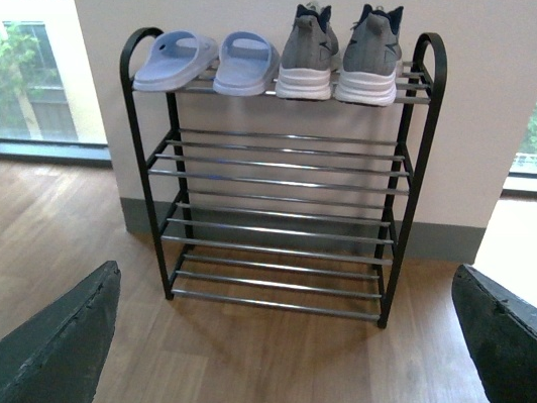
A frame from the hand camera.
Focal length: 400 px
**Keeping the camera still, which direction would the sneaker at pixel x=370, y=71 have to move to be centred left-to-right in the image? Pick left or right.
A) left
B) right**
A

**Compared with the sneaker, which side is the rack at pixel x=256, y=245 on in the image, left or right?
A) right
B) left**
B

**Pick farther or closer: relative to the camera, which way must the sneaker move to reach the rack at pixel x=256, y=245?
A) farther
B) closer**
A

